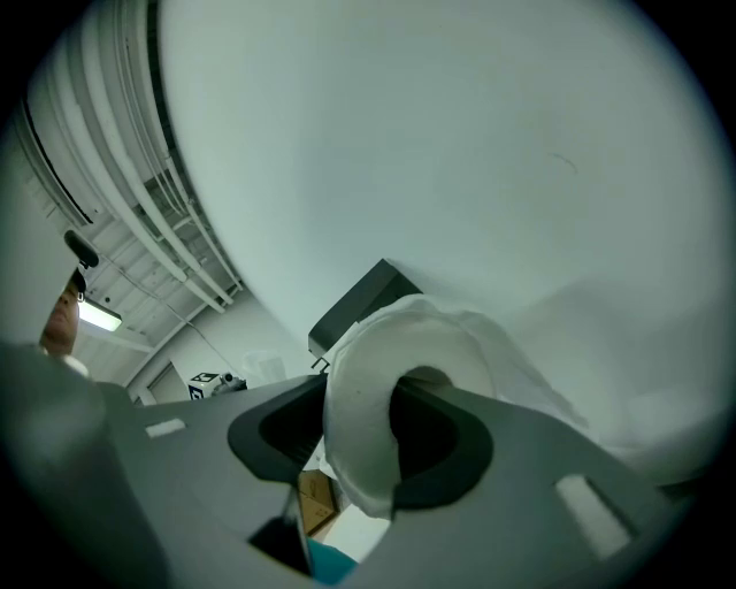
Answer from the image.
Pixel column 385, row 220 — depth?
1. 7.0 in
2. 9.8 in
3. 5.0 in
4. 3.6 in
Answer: 3. 5.0 in
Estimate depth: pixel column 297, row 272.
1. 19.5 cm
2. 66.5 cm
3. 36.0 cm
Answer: 3. 36.0 cm
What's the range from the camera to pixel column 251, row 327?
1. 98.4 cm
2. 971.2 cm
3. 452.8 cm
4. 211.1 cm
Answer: 4. 211.1 cm
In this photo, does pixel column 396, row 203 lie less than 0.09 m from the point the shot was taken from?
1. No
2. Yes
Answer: 1. No
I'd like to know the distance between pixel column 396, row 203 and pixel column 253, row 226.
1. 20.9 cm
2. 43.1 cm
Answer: 2. 43.1 cm
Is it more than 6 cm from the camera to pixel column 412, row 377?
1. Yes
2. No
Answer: 1. Yes
